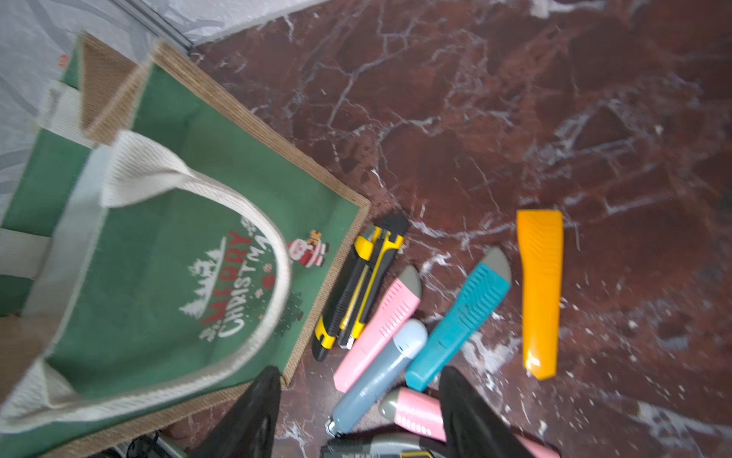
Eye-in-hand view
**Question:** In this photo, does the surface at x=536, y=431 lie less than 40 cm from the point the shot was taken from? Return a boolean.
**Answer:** true

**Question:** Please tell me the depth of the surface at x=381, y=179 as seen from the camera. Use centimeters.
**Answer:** 33.0 cm

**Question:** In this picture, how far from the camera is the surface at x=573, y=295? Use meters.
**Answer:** 0.230 m

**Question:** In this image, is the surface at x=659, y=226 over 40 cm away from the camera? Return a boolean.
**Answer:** false

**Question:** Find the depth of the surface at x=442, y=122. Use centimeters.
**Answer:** 30.8 cm

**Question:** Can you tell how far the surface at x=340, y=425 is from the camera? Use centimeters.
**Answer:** 29.2 cm

